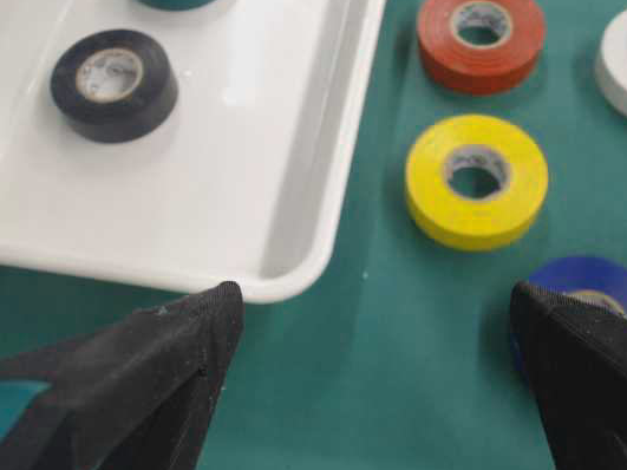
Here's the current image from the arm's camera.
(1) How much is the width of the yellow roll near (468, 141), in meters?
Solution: My estimate is 0.073 m.
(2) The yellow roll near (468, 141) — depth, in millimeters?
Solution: Around 402 mm.
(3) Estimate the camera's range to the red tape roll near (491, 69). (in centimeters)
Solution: That's 42.2 cm.
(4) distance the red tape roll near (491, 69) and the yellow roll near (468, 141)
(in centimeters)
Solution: Somewhere around 5.1 cm.
